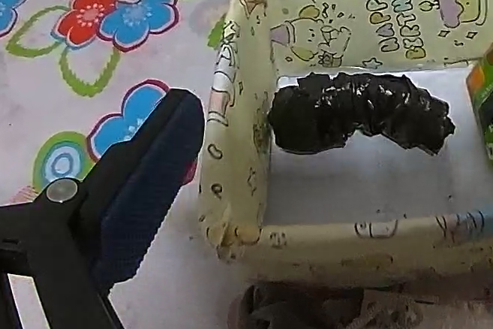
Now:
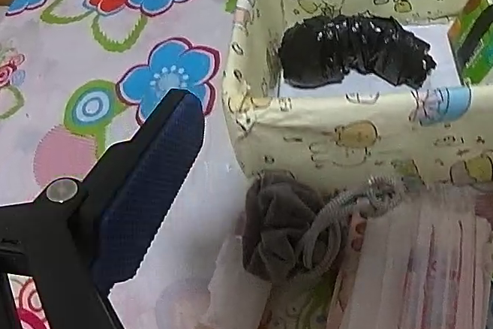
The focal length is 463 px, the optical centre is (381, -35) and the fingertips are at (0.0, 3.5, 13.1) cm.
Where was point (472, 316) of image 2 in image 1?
out of view
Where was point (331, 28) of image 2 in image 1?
[331, 92]
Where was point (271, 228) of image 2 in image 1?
out of view
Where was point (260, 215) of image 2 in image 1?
out of view
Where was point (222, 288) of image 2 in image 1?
out of view
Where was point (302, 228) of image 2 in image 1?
out of view
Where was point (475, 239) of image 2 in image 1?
out of view
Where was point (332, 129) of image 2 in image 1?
[338, 261]
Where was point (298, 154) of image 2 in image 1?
[296, 271]
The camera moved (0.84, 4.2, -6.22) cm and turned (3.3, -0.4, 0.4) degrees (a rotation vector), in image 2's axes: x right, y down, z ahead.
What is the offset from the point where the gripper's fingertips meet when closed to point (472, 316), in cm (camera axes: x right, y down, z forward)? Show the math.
Same point in image 1: out of view, so can't triangulate
Depth ≈ 16.3 cm
Right of the camera ≈ 4.1 cm
Down from the camera ≈ 16.0 cm
Offset = (right, down, depth) - fingertips = (4.1, 16.0, 16.3) - (0.0, 3.5, 13.1) = (4.1, 12.5, 3.2) cm
Between the fingers? no
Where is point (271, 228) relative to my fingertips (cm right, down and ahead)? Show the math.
Same point in image 1: out of view, so can't triangulate
Depth ≈ 18.7 cm
Right of the camera ≈ -5.2 cm
Down from the camera ≈ 12.3 cm
Offset = (right, down, depth) - fingertips = (-5.2, 12.3, 18.7) - (0.0, 3.5, 13.1) = (-5.2, 8.8, 5.6) cm
Between the fingers? no
